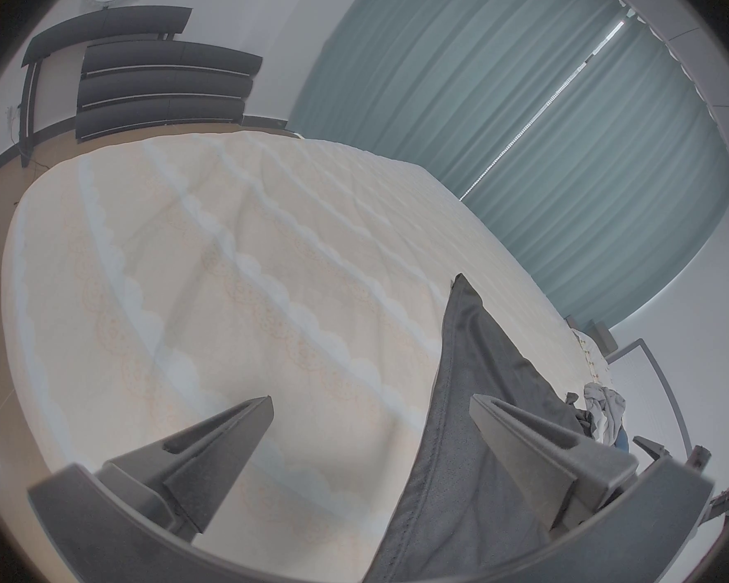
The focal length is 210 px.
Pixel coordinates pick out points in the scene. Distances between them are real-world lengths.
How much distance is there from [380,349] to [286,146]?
34.7 cm

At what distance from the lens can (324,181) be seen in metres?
0.30

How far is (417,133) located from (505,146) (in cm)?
59.9

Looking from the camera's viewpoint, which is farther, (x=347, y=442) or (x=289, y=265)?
(x=289, y=265)

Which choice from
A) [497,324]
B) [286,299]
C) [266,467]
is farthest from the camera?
[497,324]

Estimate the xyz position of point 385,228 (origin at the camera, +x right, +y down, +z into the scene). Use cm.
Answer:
(3.1, -9.2, 30.2)

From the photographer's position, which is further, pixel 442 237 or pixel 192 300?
pixel 442 237

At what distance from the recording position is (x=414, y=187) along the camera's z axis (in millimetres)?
616

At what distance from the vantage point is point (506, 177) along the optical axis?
113.8cm

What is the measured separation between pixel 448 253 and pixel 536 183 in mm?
1335

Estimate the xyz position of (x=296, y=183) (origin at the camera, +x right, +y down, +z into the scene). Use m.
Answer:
(-0.087, -0.138, 0.250)

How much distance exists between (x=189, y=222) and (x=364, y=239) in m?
0.18

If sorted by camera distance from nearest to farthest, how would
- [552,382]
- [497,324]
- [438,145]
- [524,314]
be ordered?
1. [497,324]
2. [552,382]
3. [524,314]
4. [438,145]

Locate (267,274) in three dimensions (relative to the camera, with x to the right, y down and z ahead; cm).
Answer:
(-7.1, -1.2, 14.9)

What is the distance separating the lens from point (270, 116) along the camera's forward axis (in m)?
1.52

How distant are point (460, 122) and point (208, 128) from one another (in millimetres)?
1747

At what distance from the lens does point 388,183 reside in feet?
1.56

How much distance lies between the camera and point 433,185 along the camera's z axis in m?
0.90

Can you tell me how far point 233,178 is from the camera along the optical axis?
18.8cm

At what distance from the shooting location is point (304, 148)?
0.34m

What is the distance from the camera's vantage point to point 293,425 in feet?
0.33

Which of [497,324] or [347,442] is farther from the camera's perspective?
[497,324]

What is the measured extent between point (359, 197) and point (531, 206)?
4.757 feet
